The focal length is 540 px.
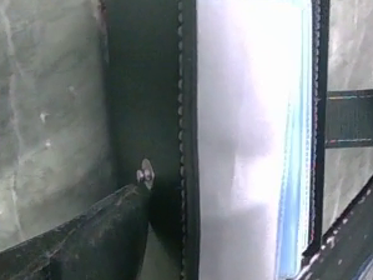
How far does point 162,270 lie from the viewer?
15.9 centimetres

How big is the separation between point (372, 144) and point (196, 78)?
0.246 feet

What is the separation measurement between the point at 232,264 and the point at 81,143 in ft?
0.23

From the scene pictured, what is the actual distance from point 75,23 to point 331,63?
18.2 centimetres

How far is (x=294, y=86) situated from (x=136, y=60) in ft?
0.15

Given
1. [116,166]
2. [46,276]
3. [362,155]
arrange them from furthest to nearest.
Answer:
1. [362,155]
2. [116,166]
3. [46,276]

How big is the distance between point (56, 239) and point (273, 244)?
6.8 centimetres

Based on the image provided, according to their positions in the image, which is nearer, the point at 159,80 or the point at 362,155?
the point at 159,80

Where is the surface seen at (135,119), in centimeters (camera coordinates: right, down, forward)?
(-1.5, -0.6, 16.9)

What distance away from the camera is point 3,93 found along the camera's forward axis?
0.17 m

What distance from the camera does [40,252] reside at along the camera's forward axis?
10.3 cm

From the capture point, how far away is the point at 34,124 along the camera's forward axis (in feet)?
0.58

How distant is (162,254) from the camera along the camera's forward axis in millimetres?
158

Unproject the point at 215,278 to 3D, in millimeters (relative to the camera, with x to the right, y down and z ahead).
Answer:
(9, 40, 157)

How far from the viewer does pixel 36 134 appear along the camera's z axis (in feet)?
0.59

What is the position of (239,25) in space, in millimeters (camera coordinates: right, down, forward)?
(14, -30, 141)

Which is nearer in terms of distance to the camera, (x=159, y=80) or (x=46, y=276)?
(x=46, y=276)

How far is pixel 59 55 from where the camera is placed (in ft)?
0.59

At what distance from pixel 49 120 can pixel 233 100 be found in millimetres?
67

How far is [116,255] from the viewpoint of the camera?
0.13m

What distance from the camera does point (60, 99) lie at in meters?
0.18

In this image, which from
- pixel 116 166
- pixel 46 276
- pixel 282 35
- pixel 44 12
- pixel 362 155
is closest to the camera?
pixel 46 276
